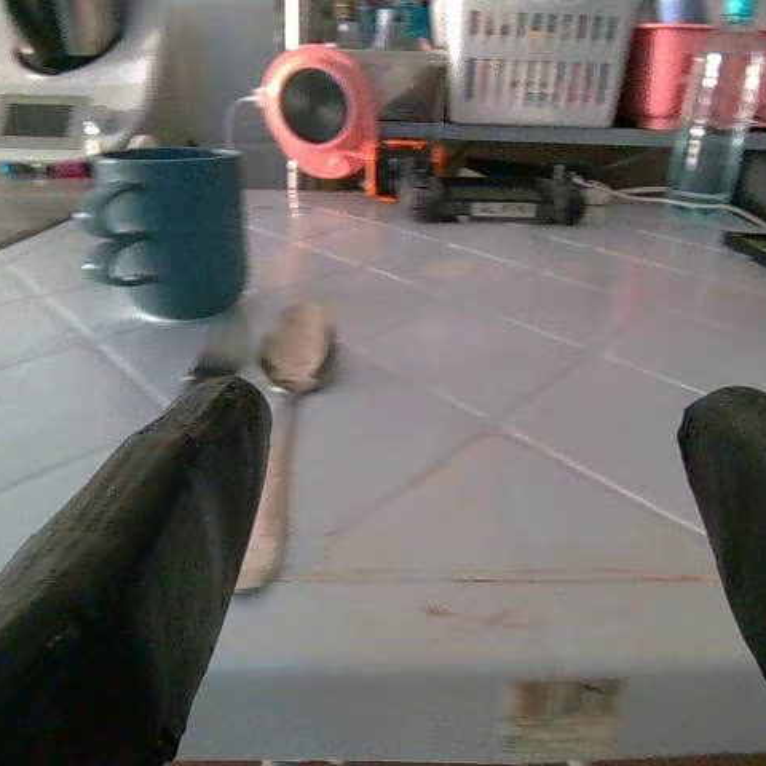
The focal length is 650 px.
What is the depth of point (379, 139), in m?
0.826
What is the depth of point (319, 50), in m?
0.768
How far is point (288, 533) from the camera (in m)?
0.217
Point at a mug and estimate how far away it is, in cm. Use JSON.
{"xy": [169, 227], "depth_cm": 36.2}
